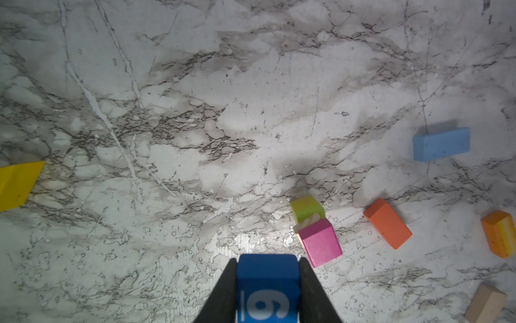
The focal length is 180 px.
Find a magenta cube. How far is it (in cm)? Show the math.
Location: (318, 236)
Edge pixels: (305, 249), (335, 235)
Span in pixels = √((335 - 305)² + (249 - 235)²) = 33 px
True span ≈ 2.9 cm
Depth = focal length × true span / span in pixels = 180 × 2.9 / 33 = 15.8 cm
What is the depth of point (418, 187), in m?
0.24
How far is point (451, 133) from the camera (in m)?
0.22
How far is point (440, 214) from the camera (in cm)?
25.1
